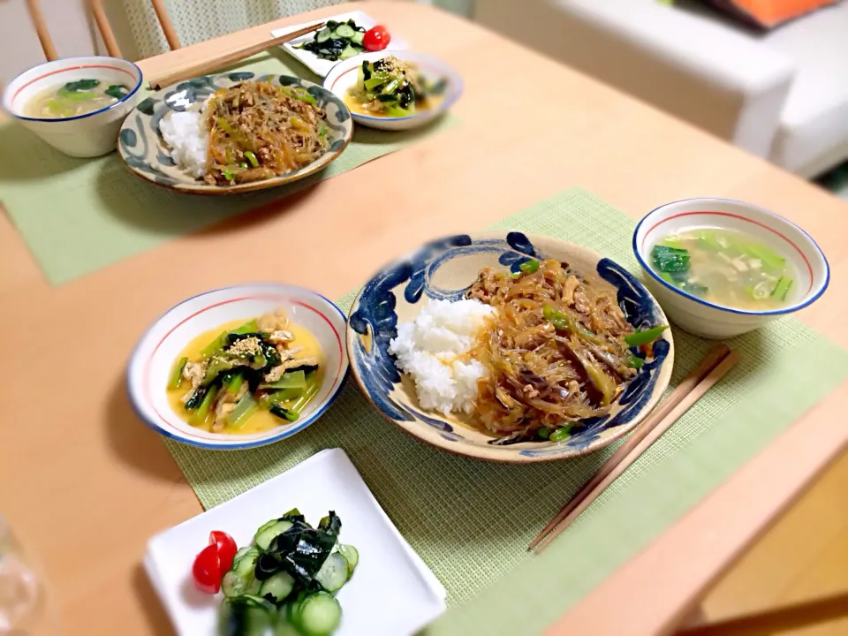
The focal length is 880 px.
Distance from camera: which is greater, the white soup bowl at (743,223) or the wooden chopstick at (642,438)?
the white soup bowl
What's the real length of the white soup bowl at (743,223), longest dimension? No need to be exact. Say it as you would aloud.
fifteen centimetres
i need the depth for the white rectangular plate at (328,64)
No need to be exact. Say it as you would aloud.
ninety-seven centimetres
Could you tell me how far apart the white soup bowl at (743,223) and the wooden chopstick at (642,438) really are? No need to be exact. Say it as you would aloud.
twenty-one centimetres
